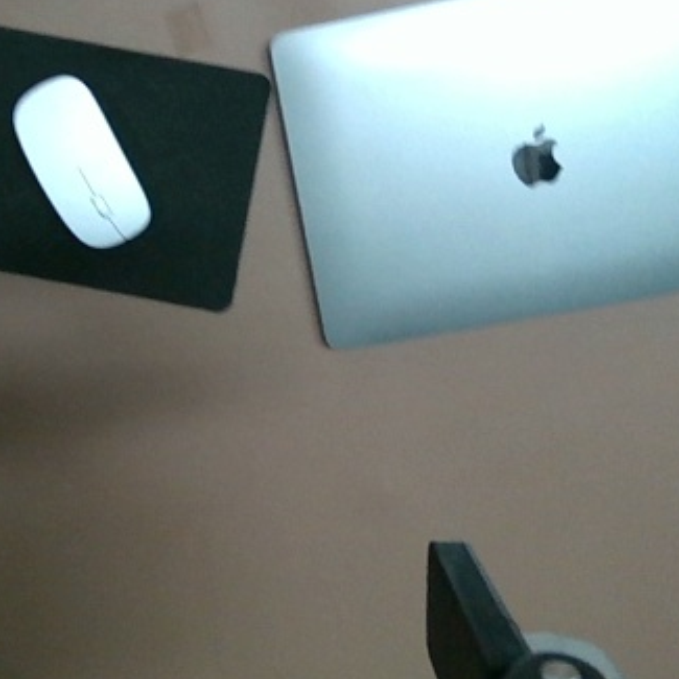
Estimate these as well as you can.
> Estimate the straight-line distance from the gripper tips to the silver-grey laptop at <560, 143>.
About 0.426 m.
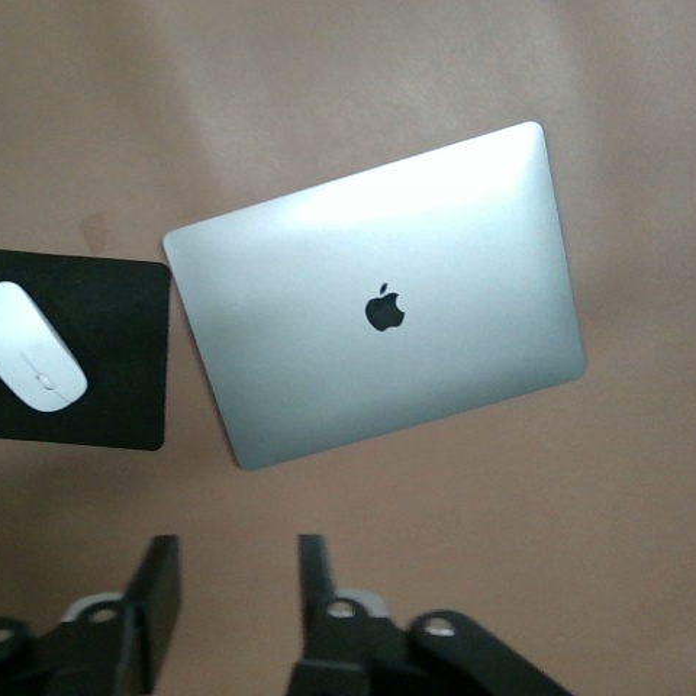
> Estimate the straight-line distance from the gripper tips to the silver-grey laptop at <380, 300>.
About 0.320 m.
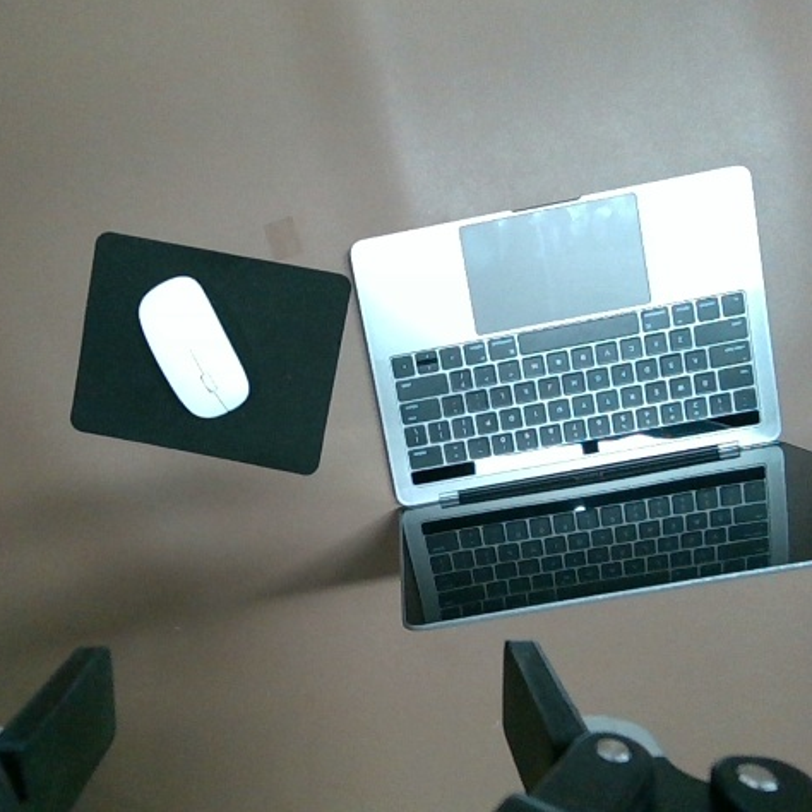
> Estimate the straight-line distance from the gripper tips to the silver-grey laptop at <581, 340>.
About 0.405 m.
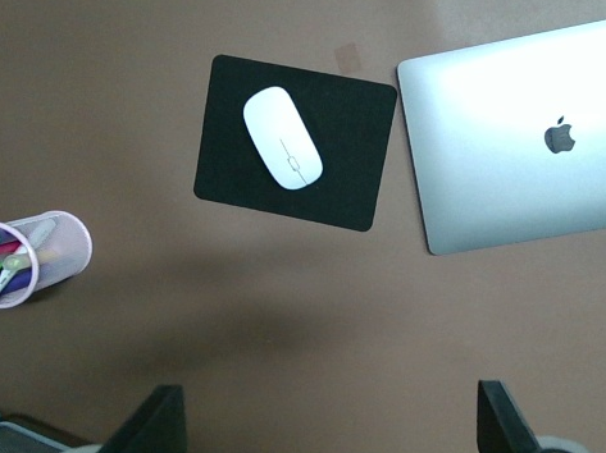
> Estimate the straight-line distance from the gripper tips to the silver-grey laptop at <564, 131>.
About 0.432 m.
